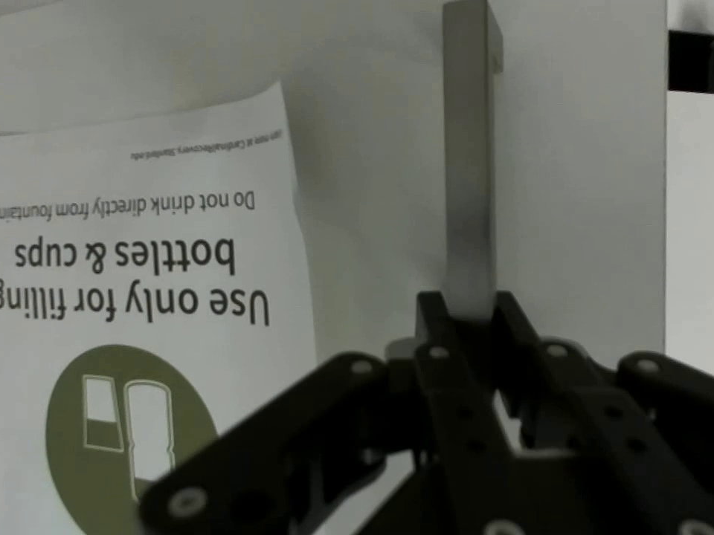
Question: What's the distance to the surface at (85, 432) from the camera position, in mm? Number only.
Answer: 261

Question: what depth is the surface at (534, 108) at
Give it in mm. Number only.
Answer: 185

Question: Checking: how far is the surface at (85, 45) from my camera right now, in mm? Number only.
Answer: 251

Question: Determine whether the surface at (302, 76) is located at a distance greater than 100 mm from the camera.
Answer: yes

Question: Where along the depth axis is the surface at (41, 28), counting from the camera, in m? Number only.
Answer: 0.260

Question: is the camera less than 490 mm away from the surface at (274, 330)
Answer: yes

